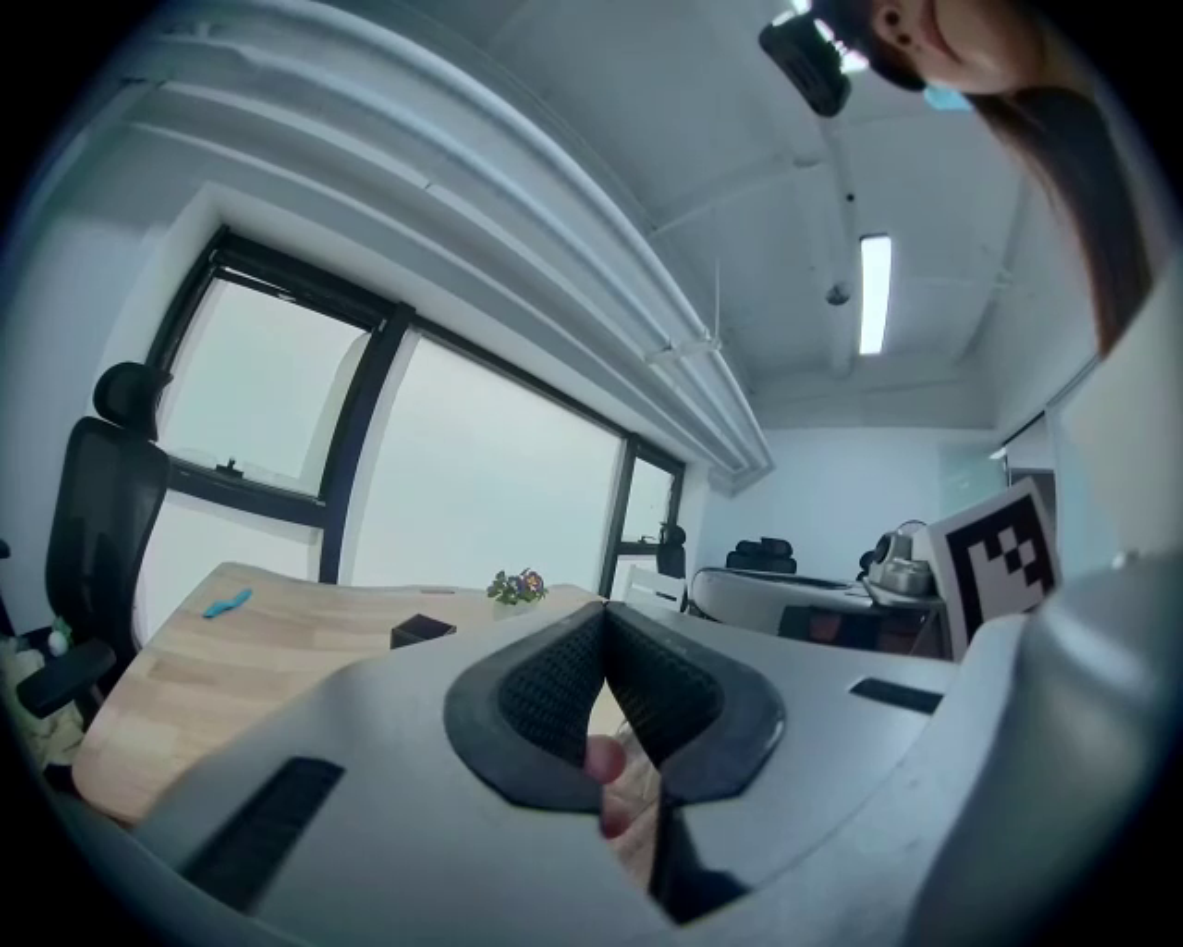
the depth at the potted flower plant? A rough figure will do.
738 mm
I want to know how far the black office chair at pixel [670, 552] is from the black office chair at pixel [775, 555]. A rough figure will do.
1178 mm
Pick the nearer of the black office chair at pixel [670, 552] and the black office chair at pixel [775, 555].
the black office chair at pixel [670, 552]
